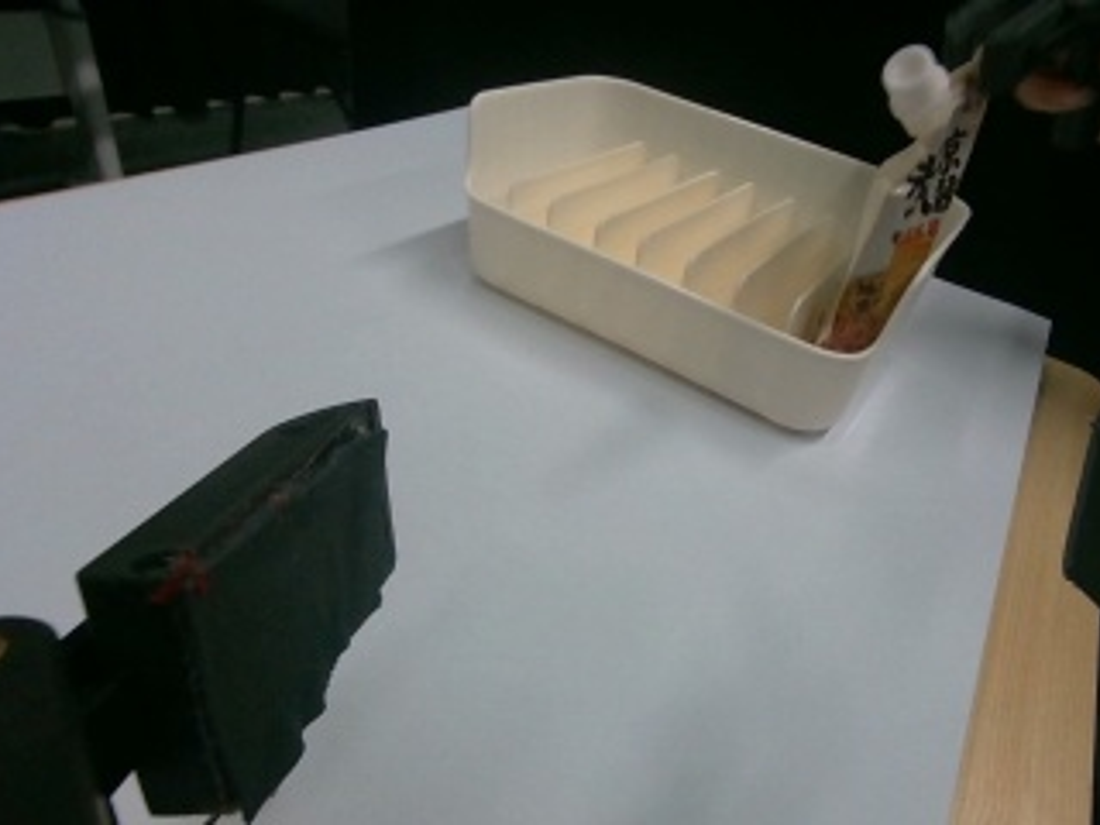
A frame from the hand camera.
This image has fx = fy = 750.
Operator: Say the depth of the white cap.
(a) 29cm
(b) 18cm
Robot: a
Operator: How long is the white cap?
(a) 31cm
(b) 7cm
(c) 3cm
(d) 15cm
Robot: c
